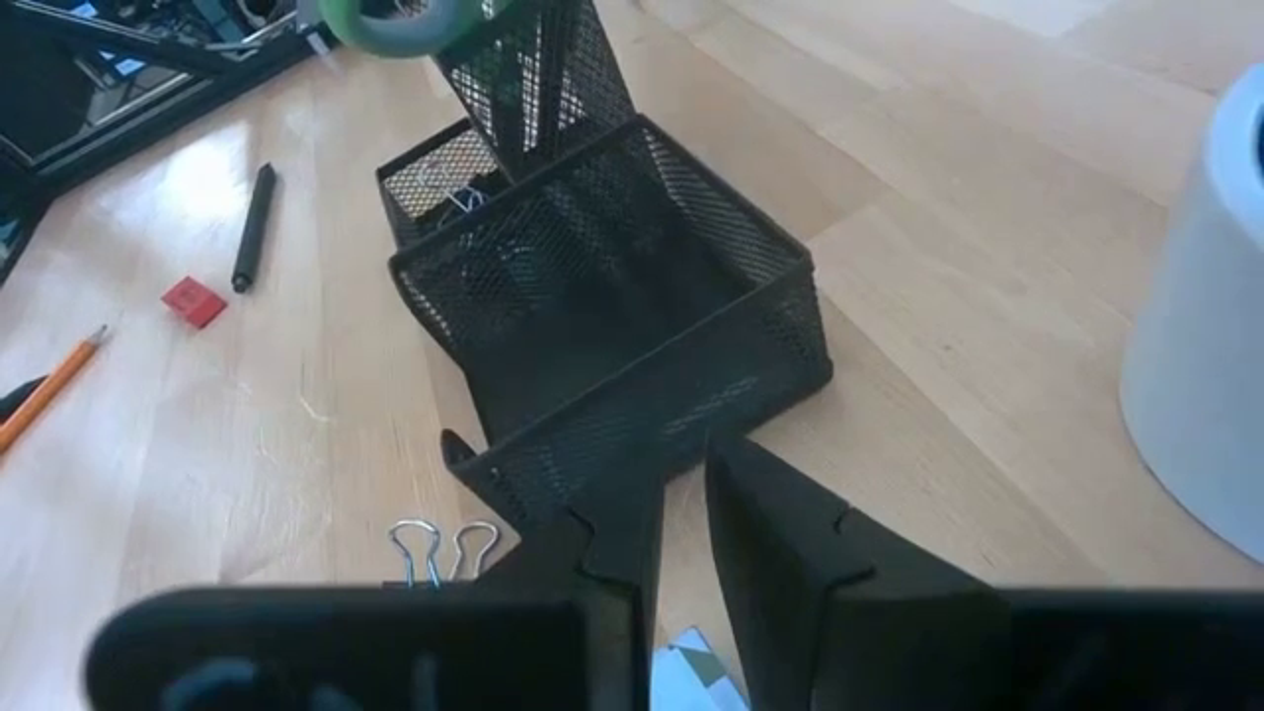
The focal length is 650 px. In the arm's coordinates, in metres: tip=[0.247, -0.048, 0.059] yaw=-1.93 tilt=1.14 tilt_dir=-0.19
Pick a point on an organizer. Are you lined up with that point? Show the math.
Organizer: pixel (613, 295)
Spot straight below the gripper: (774, 617)
Gap right in the image ≈ -0.042 m
Gap up in the image ≈ 0.127 m
Image right, in the arm's axes = (cos(yaw), sin(yaw)) = (cos(-1.93), sin(-1.93)) = (-0.352, -0.936)
Image up, in the arm's axes = (-sin(yaw), cos(yaw)) = (0.936, -0.352)
Move = gap right * image right + gap up * image up = -0.042 * (-0.352, -0.936) + 0.127 * (0.936, -0.352) = (0.134, -0.005) m
Goal = tip + move = (0.247, -0.048) + (0.134, -0.005) = (0.381, -0.053) m
Length of the move = sqrt(0.134^2 + (-0.005)^2) = 0.134 m
Lined up (within 0.02 m)? 0.134 >= 0.02, so no
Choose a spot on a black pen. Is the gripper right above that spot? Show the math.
Black pen: pixel (265, 180)
Spot straight below the gripper: (774, 617)
Gap right in the image ≈ -0.293 m
Gap up in the image ≈ 0.324 m
Image right, in the arm's axes = (cos(yaw), sin(yaw)) = (cos(-1.93), sin(-1.93)) = (-0.352, -0.936)
Image up, in the arm's axes = (-sin(yaw), cos(yaw)) = (0.936, -0.352)
Move = gap right * image right + gap up * image up = -0.293 * (-0.352, -0.936) + 0.324 * (0.936, -0.352) = (0.406, 0.160) m
Goal = tip + move = (0.247, -0.048) + (0.406, 0.160) = (0.653, 0.112) m
Length of the move = sqrt(0.406^2 + 0.160^2) = 0.436 m
Lined up (within 0.02 m)? 0.436 >= 0.02, so no
